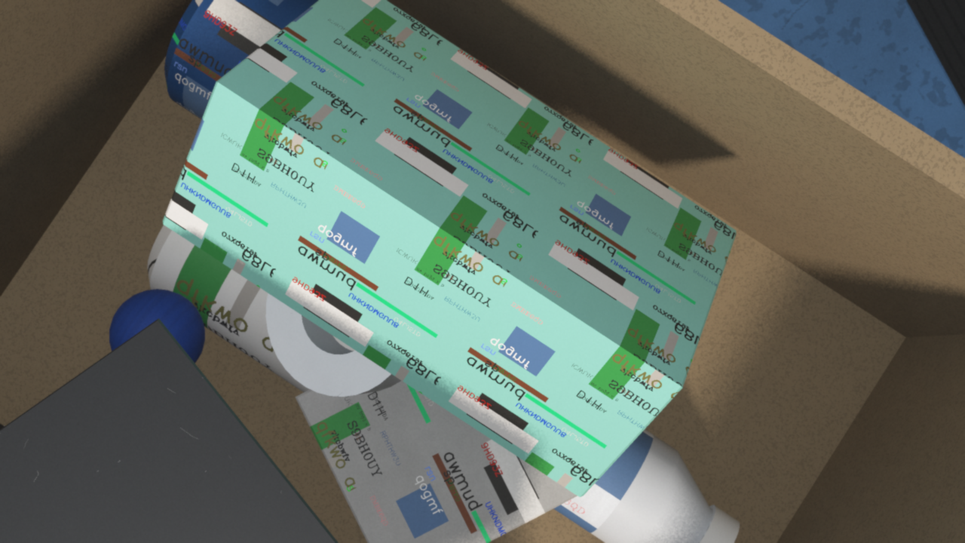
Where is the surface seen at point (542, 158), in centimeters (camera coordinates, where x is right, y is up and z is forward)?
(2.1, 3.9, 41.2)

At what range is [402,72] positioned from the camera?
16.11 inches

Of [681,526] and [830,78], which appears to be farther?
[681,526]

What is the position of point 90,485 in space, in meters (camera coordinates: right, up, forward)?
(-0.113, -0.062, 0.345)

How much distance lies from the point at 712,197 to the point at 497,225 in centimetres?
20.9

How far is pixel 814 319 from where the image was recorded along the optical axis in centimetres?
58.0

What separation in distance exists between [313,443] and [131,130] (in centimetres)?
17.7

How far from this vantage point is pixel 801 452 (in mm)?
576

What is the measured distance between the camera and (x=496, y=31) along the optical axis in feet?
1.70

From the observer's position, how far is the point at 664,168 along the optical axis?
1.843 feet

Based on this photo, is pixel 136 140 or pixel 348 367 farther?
pixel 136 140

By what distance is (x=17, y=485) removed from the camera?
0.34 m

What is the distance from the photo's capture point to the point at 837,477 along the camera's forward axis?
1.803 ft

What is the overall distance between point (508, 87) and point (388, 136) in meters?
0.07

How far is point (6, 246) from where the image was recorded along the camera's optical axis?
1.808 ft

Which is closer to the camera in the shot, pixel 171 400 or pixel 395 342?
pixel 171 400

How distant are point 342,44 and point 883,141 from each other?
17.9 centimetres

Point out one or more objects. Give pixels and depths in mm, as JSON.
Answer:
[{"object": "box", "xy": [454, 233], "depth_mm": 364}]
